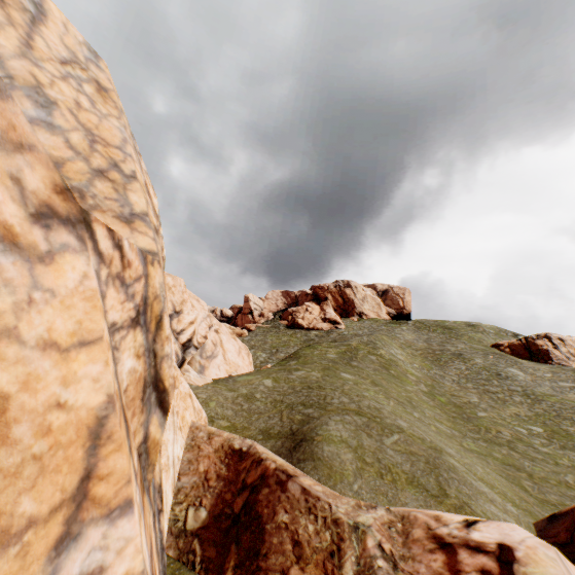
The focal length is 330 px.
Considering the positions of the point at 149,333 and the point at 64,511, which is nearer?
the point at 64,511

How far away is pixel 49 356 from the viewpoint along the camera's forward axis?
3401 mm

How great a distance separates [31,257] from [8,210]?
1.60 feet

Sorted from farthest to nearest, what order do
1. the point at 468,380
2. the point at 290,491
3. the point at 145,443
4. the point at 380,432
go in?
the point at 468,380 → the point at 380,432 → the point at 290,491 → the point at 145,443

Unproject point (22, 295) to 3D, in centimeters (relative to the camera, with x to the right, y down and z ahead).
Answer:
(-266, 9, 318)

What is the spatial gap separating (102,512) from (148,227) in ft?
16.5

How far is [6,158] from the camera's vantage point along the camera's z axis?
3234 millimetres

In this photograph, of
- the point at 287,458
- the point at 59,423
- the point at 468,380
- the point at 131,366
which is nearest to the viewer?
the point at 59,423

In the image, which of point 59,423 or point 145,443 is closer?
point 59,423

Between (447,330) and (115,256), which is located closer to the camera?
(115,256)

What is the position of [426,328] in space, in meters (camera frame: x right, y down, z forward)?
(29.54, 9.00, 71.48)

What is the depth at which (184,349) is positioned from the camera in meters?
21.4

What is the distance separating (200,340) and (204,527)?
1482cm

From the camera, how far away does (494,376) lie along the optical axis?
38.7 meters

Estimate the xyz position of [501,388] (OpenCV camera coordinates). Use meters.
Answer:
(22.32, 10.66, 35.05)

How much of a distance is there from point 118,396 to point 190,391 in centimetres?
1181

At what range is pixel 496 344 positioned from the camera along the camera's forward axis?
2386 inches

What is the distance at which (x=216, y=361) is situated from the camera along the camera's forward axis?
26887 millimetres

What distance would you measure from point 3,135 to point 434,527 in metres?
11.4

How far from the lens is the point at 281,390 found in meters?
21.9

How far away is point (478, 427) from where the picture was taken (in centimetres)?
2422

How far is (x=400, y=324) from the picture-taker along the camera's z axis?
7413 cm

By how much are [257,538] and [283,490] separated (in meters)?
1.39
